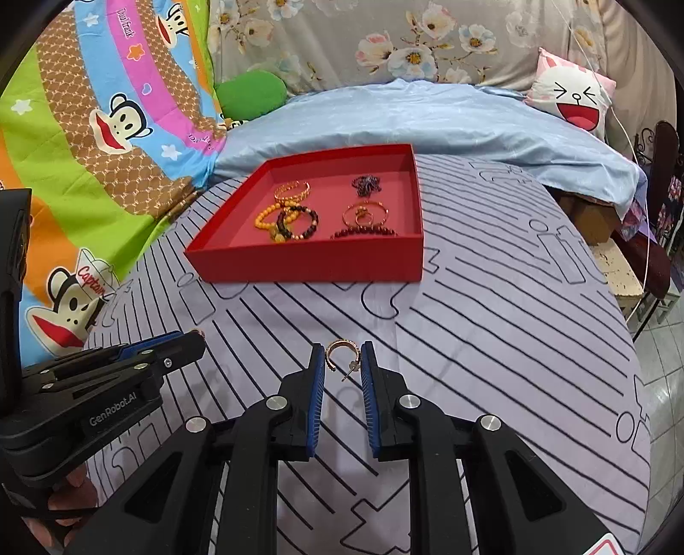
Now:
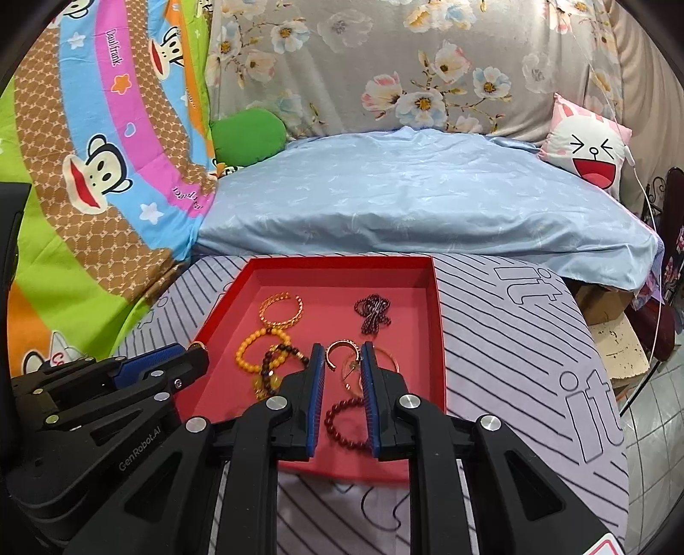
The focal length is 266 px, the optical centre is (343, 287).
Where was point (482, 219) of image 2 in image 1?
[461, 134]
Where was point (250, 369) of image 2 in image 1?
[267, 226]
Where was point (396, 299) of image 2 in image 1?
[385, 177]
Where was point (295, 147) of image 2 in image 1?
[296, 101]
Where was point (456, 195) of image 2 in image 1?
[438, 120]
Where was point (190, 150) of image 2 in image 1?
[200, 105]
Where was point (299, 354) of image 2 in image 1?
[308, 210]
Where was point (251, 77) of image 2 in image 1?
[250, 43]
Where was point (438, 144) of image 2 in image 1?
[428, 91]
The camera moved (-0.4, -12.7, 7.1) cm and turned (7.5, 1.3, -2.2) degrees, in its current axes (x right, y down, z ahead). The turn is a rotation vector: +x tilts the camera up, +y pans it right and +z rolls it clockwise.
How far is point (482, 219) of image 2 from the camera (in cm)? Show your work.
Match in image 1: (461, 134)
Lens distortion: too large to triangulate
Depth ≈ 41.2 cm
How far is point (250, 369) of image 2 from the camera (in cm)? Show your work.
Match in image 1: (267, 226)
Lens distortion: too large to triangulate
Depth ≈ 26.1 cm
